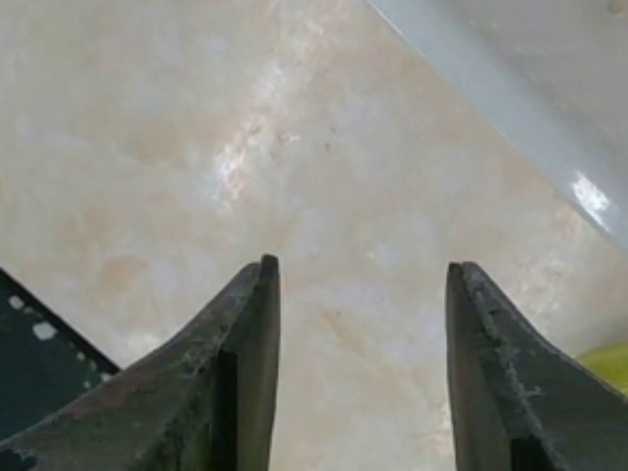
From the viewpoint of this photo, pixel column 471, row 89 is 0.218 meters away.
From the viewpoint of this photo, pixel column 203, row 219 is 0.368 meters away.
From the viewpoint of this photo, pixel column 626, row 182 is 0.206 meters away.
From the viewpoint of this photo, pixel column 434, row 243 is 0.331 meters away.
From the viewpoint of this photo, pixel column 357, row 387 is 0.343 meters away.
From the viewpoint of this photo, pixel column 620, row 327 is 0.306 meters away.
